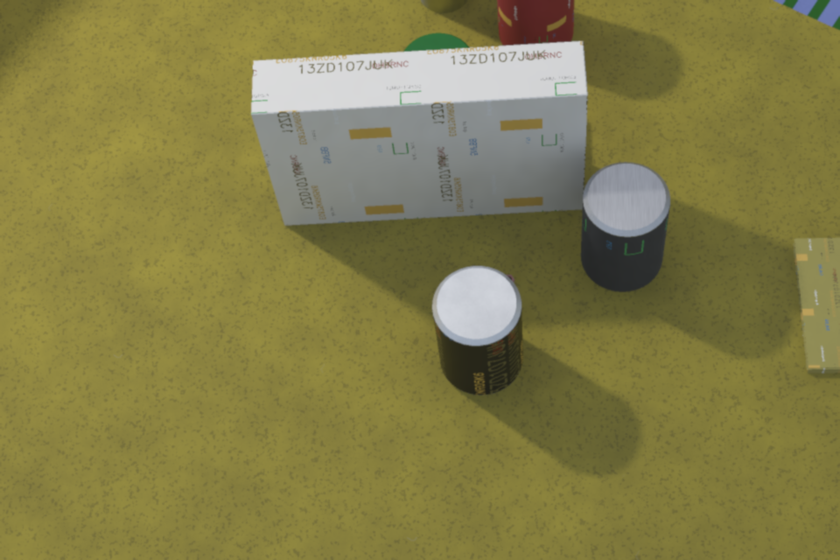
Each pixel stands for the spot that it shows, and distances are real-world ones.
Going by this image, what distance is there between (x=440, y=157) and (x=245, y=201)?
0.220 metres

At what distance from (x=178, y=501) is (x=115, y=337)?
17.4cm

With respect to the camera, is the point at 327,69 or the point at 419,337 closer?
the point at 327,69

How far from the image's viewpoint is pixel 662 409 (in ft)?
4.400

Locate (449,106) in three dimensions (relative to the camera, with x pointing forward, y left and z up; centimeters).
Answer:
(128.5, -2.4, 14.4)

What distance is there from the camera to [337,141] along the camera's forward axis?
1329mm

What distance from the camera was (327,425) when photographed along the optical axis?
135.7 cm

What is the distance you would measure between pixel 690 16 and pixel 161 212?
0.554m

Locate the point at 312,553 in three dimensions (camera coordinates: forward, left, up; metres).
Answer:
(1.304, 0.090, -0.230)

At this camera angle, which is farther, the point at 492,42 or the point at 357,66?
the point at 492,42

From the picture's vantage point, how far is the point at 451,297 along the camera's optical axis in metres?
1.284

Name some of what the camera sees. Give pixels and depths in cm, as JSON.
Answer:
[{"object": "can", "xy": [624, 226], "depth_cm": 130.3}]

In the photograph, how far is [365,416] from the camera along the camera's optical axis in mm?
1359

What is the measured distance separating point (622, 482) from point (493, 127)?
321 millimetres

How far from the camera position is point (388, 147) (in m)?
1.339

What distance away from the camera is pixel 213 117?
4.983 ft

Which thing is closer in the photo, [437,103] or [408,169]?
[437,103]

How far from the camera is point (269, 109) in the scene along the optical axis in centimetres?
129.1
